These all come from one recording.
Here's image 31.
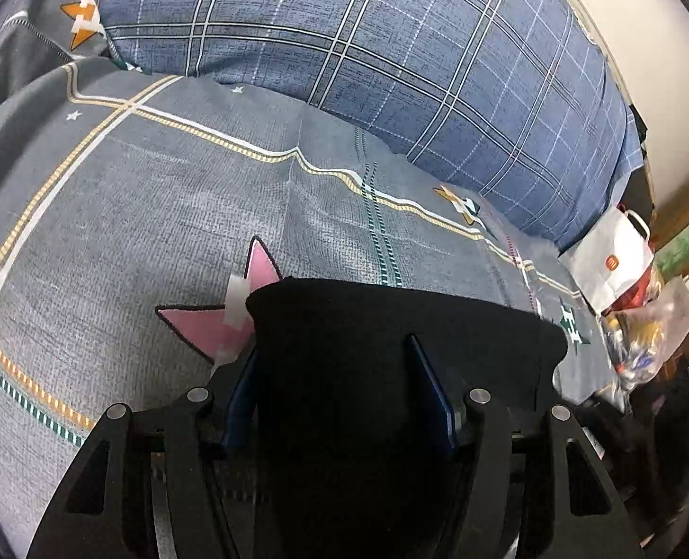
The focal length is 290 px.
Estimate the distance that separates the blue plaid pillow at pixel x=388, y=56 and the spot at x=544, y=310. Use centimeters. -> ~35.1 cm
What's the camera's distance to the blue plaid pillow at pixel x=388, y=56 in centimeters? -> ~25.3 cm
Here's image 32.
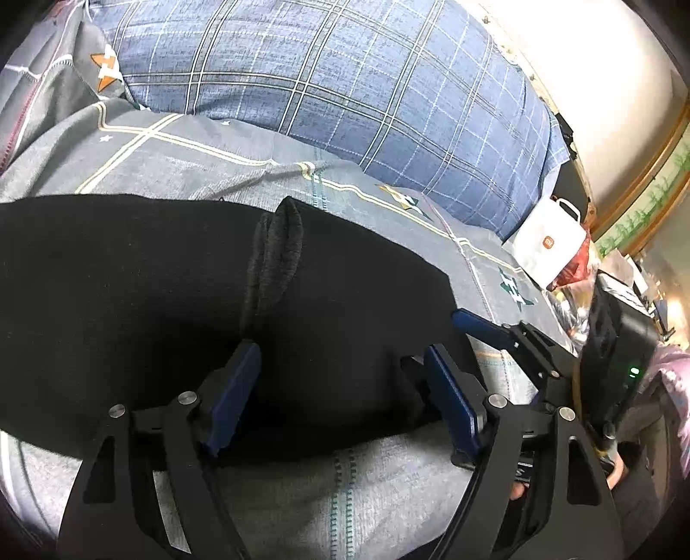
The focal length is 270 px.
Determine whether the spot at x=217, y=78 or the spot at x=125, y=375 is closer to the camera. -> the spot at x=125, y=375
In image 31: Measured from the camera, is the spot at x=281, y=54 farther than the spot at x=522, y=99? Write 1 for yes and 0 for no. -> 0
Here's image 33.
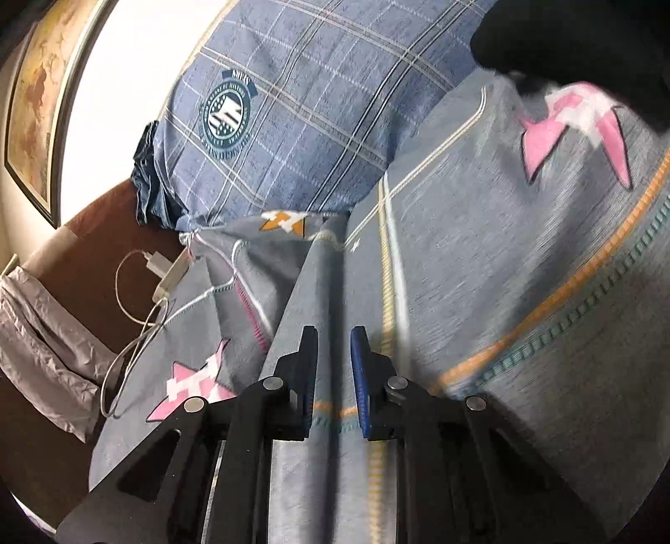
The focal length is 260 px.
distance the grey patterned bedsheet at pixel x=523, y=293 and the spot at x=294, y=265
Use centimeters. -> ~22.5 cm
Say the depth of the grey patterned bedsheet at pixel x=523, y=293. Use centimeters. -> ~6.8 cm
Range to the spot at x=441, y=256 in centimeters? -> ~11.9 cm
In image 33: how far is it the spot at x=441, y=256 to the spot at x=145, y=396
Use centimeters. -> ~24.8 cm
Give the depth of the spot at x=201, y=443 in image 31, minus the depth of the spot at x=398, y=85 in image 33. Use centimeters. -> -19.9 cm
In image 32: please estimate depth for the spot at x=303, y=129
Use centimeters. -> ~35.7 cm
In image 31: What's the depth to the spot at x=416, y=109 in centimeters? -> ~30.8 cm
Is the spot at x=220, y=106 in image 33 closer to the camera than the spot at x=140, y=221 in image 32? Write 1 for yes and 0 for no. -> 0
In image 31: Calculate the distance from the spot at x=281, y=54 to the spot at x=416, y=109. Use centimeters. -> ~17.4 cm
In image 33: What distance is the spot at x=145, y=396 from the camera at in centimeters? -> ~16.0 cm
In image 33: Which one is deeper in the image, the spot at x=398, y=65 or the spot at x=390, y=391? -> the spot at x=398, y=65
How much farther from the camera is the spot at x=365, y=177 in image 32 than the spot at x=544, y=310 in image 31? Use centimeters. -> 7.5 cm
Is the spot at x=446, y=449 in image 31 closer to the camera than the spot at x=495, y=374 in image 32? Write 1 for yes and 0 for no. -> 1
